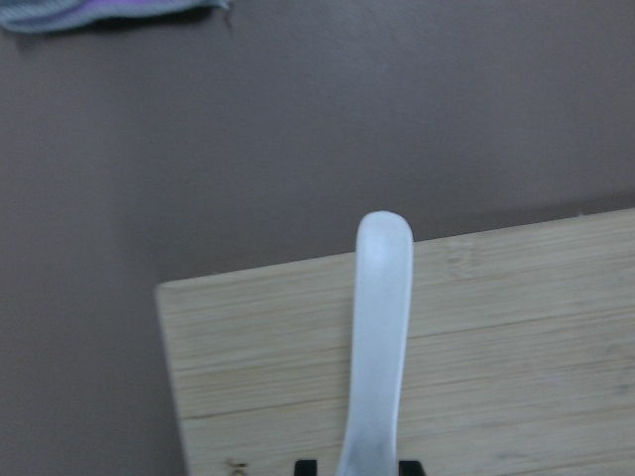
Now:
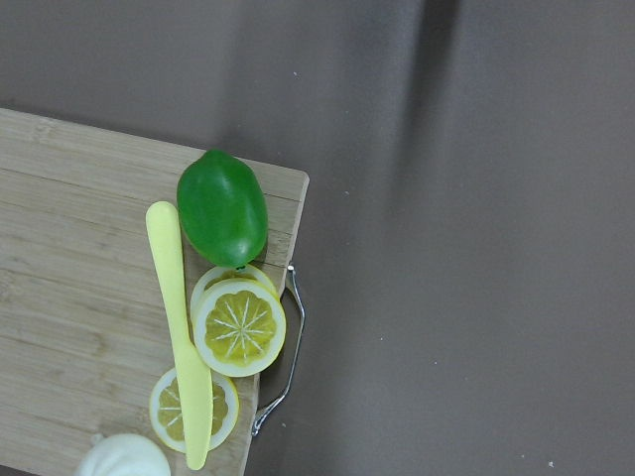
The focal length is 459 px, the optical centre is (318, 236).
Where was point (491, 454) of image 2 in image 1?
out of view
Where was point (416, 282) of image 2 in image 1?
out of view
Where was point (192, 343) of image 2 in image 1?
out of view
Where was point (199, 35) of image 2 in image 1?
[602, 42]
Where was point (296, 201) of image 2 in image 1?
out of view
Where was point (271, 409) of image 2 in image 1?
out of view
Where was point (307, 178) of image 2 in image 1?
out of view
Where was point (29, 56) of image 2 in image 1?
[364, 164]
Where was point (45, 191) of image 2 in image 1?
[504, 345]
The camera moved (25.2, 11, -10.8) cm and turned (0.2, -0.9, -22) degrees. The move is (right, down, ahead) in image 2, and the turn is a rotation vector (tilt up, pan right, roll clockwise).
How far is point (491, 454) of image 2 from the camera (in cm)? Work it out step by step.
Match in image 1: out of view, so can't triangulate
Estimated depth: about 30.3 cm
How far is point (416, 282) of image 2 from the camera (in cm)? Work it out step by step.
Match in image 1: out of view, so can't triangulate
Estimated depth: about 31.1 cm
